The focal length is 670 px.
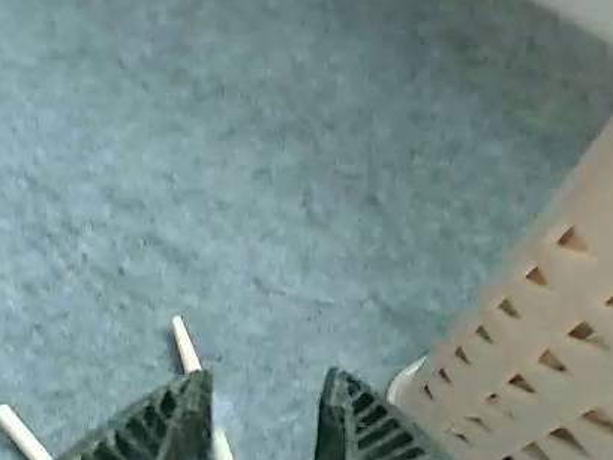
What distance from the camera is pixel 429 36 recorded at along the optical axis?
0.369 meters

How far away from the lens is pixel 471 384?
7.59 inches

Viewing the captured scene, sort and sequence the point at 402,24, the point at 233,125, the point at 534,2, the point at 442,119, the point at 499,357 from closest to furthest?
the point at 499,357 < the point at 233,125 < the point at 442,119 < the point at 402,24 < the point at 534,2

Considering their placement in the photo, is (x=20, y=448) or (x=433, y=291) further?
(x=433, y=291)

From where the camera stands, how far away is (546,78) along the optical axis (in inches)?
14.43

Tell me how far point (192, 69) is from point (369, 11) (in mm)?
107

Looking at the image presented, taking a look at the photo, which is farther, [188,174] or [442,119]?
[442,119]

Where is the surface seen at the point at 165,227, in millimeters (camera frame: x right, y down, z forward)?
(-58, -1, 274)

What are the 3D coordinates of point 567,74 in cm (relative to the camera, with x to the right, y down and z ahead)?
(13.6, -8.1, 37.1)

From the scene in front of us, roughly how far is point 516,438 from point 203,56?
0.231 metres

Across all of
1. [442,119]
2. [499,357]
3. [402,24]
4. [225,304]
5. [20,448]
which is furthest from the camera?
[402,24]

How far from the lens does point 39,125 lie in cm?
29.1

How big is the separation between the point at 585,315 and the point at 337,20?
10.12 inches

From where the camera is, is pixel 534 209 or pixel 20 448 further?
pixel 534 209

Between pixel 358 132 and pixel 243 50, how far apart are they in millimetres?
73

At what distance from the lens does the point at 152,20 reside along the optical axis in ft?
1.115

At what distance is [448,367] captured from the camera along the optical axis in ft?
0.659

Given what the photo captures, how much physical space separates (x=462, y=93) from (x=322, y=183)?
97 mm

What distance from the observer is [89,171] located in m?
0.282

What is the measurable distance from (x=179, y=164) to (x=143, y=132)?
0.023 metres

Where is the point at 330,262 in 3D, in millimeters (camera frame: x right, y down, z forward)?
(10, 14, 279)

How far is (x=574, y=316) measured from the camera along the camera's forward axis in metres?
0.149

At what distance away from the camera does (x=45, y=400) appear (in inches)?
8.89
